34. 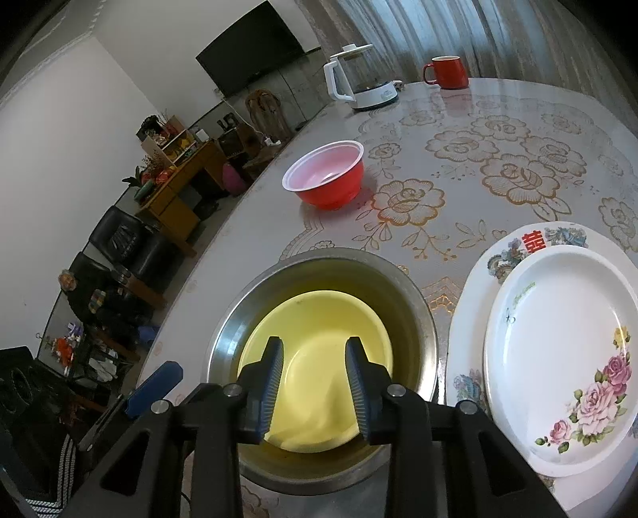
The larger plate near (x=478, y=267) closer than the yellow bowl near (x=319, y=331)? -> Yes.
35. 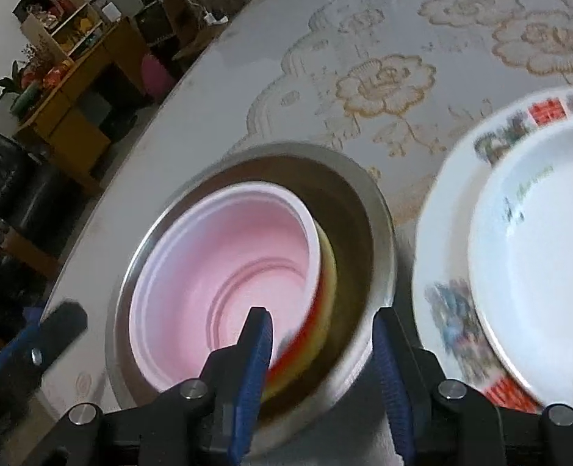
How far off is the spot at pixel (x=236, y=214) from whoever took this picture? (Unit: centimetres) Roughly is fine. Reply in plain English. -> Close to 21 cm.
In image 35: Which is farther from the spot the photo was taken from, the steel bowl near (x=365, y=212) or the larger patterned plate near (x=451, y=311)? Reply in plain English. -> The more distant is the steel bowl.
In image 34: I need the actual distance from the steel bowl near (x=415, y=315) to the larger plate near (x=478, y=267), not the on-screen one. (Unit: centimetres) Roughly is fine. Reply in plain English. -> approx 6 cm
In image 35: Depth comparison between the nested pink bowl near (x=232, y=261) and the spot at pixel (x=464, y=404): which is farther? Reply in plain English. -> The nested pink bowl near (x=232, y=261) is farther.
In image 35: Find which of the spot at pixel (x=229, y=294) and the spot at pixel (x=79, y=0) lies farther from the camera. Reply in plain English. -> The spot at pixel (x=79, y=0) is farther.
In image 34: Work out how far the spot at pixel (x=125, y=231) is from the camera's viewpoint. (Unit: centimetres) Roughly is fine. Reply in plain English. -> About 205 cm.
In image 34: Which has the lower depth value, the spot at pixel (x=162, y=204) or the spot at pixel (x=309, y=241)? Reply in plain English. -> The spot at pixel (x=309, y=241) is in front.
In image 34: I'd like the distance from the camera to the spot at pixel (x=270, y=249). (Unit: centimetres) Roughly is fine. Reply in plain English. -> 32 cm, roughly.
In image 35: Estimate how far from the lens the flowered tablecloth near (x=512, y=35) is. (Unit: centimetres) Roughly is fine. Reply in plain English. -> About 25 cm from the camera.
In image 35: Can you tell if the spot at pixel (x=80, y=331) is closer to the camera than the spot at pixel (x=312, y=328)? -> No.
